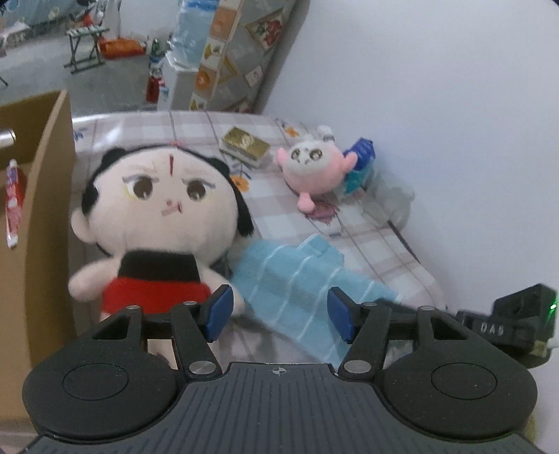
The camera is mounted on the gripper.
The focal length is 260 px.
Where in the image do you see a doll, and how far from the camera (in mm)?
(x=157, y=209), 176 millimetres
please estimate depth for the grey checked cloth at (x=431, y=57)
no grey checked cloth in this image
